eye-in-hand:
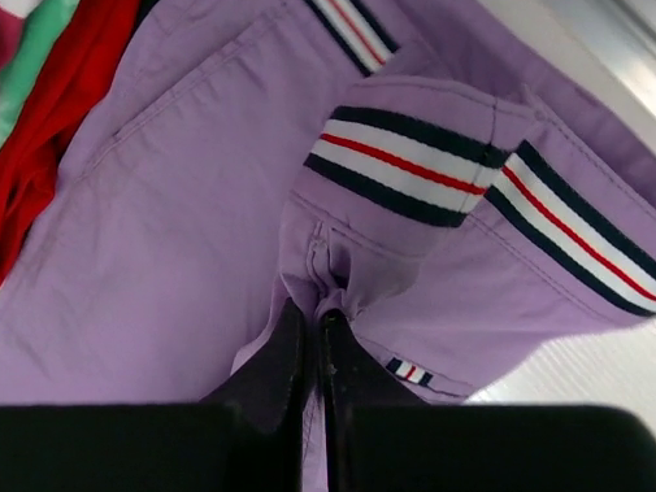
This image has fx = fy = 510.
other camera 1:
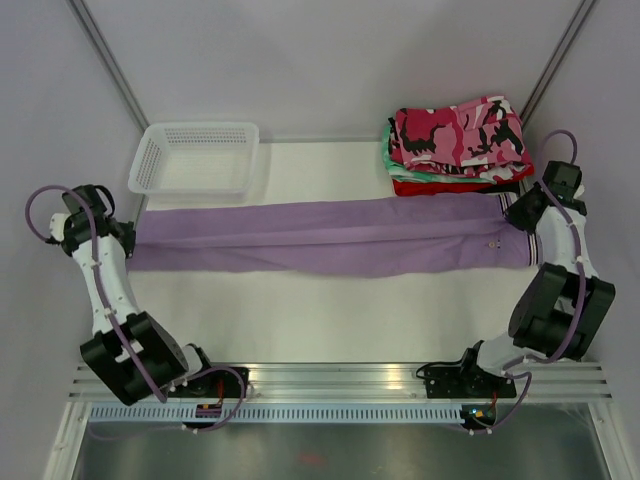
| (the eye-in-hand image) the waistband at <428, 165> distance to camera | 15.6 centimeters |
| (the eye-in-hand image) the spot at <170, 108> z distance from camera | 25.5 centimeters |
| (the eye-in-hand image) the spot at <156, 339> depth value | 30.0 centimeters |
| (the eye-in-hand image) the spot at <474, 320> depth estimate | 21.5 centimeters |
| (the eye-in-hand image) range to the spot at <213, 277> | 27.0 centimeters |
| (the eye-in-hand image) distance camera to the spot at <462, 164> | 15.5 centimeters |
